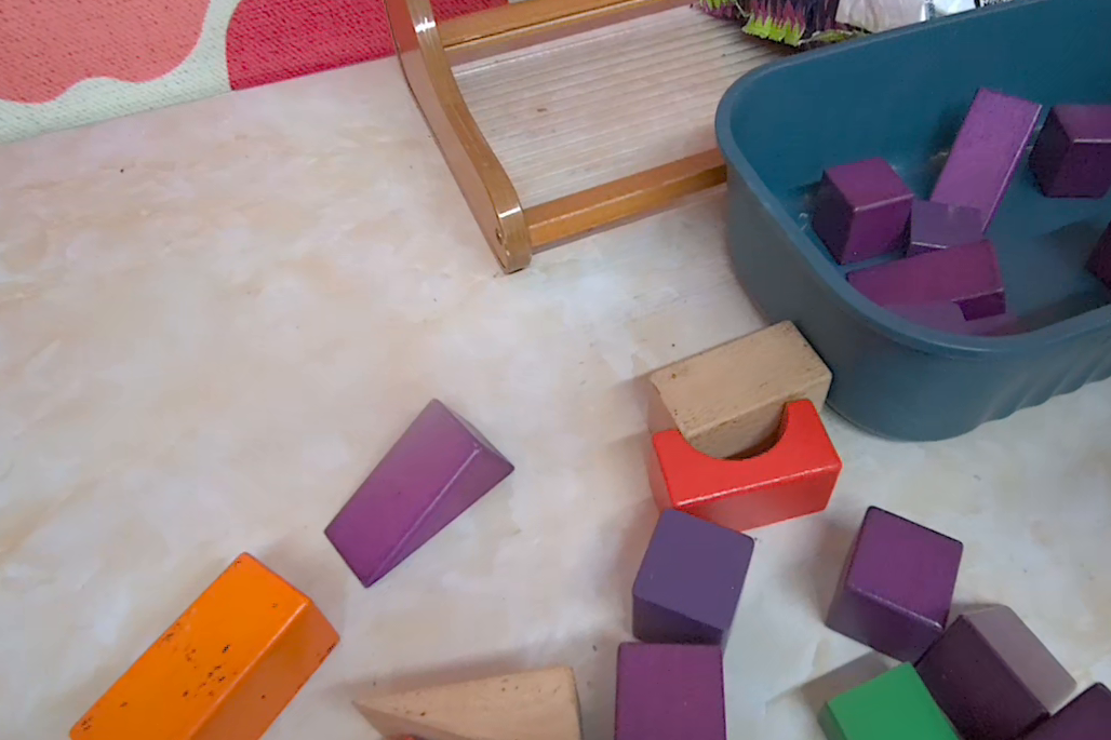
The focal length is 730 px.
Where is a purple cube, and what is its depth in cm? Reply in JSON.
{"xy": [888, 610], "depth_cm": 21.0}
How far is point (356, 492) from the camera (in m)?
0.255
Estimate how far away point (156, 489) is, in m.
0.266
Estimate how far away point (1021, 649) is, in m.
0.202
